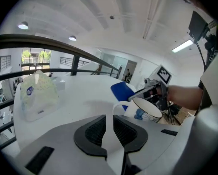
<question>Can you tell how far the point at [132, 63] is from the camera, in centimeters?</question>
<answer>381</answer>
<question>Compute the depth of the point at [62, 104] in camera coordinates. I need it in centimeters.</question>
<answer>14</answer>
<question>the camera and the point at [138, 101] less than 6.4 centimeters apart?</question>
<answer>No.</answer>
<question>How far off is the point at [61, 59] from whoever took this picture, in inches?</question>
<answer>147</answer>
